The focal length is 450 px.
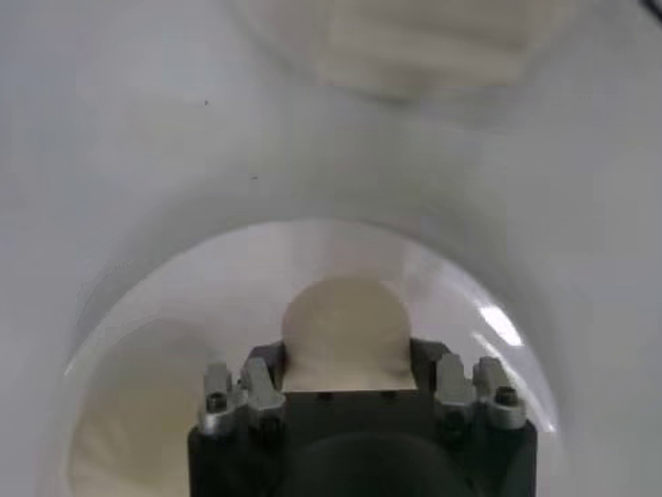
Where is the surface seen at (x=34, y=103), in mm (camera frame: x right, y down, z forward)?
(-193, -94, 291)

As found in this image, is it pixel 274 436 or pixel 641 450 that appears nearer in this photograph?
pixel 274 436

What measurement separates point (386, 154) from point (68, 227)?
213mm

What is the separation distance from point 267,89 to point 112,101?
10.2 cm

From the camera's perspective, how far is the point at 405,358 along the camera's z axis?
0.224 metres

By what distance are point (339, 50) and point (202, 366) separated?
0.223 meters

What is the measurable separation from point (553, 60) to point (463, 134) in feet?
0.295

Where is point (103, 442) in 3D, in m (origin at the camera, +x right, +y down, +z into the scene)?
(-0.117, 0.099, 0.226)

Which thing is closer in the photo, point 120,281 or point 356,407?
point 356,407

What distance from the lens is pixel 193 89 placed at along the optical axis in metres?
0.299

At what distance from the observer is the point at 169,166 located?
11.54 inches

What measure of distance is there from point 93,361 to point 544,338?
0.286 meters

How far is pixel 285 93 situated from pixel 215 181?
76 millimetres

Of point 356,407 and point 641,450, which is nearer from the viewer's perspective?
point 356,407

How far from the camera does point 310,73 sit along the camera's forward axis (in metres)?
0.305

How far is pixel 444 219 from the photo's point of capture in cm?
30.3

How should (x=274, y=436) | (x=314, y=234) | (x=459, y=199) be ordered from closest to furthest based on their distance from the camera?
(x=274, y=436)
(x=314, y=234)
(x=459, y=199)

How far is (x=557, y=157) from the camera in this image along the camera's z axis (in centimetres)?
31.3

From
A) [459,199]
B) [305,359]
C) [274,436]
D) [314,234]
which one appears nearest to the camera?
[274,436]

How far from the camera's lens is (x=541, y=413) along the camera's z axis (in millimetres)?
276

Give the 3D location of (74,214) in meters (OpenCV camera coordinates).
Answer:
(-0.164, -0.022, 0.286)

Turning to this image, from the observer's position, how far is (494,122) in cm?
31.2

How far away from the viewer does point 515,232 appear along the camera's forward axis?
0.305 meters
